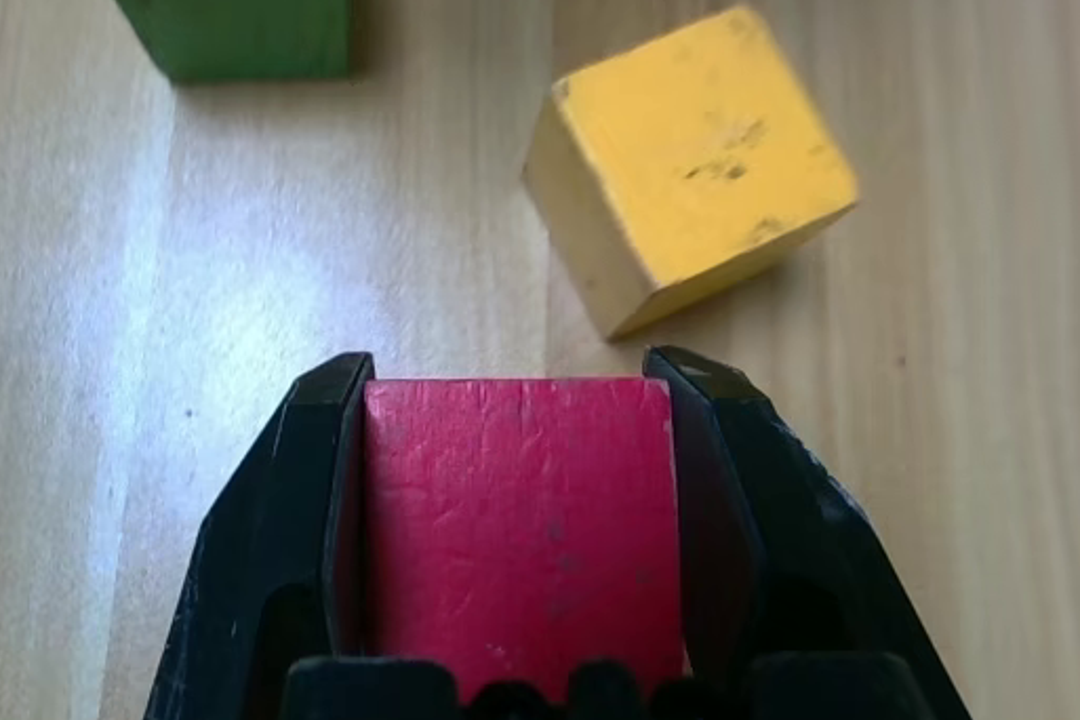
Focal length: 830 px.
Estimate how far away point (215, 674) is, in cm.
7.1
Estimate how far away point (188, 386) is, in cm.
16.3
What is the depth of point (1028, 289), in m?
0.170
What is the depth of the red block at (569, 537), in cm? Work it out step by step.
Real size ≈ 3.8 cm
Edge pixels: (368, 539), (679, 536)
Size in the image = sqrt((679 - 368)^2 + (539 - 536)^2) = 311 px
Distance = focal length * real size / size in the image = 830 * 3.8 / 311 = 10.1 cm
